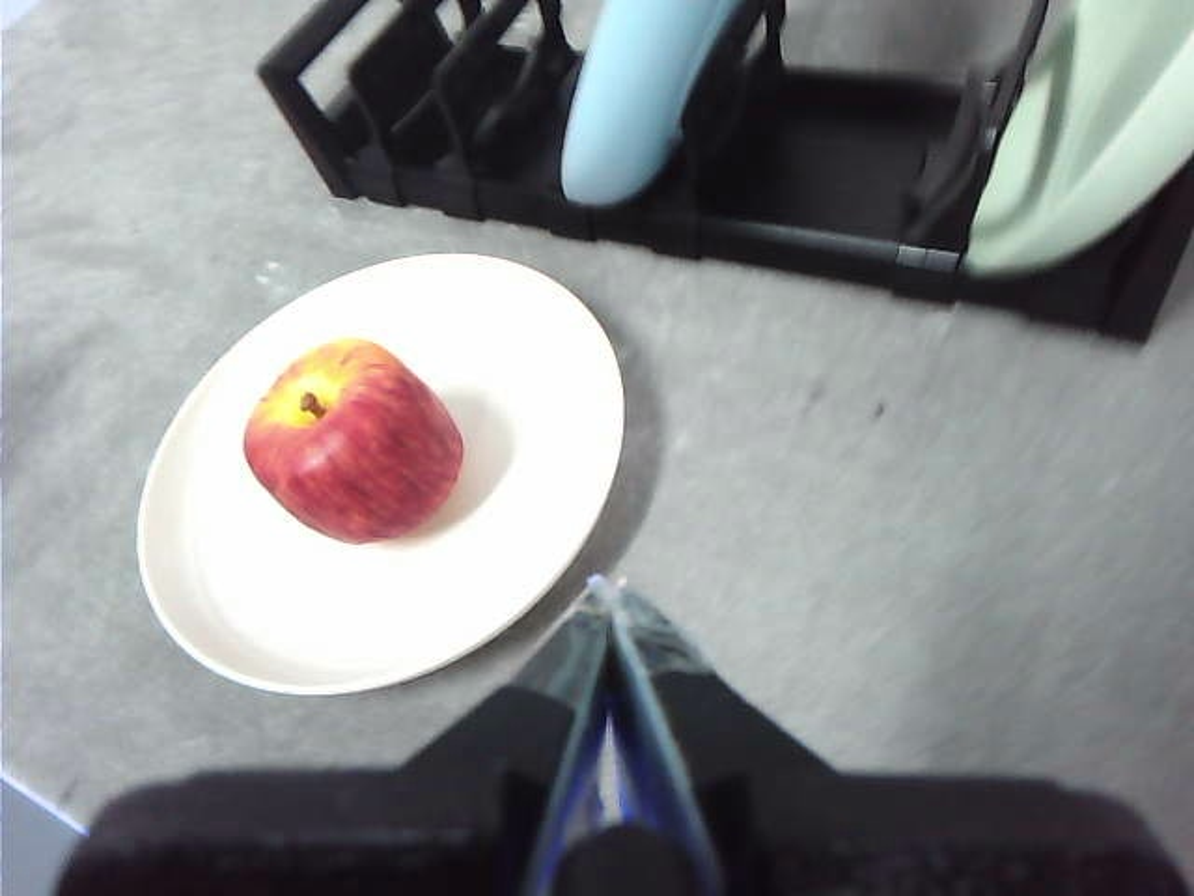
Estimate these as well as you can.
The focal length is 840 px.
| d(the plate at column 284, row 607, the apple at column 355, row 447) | 3.1 inches |
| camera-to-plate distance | 12.5 inches |
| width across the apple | 2.9 inches |
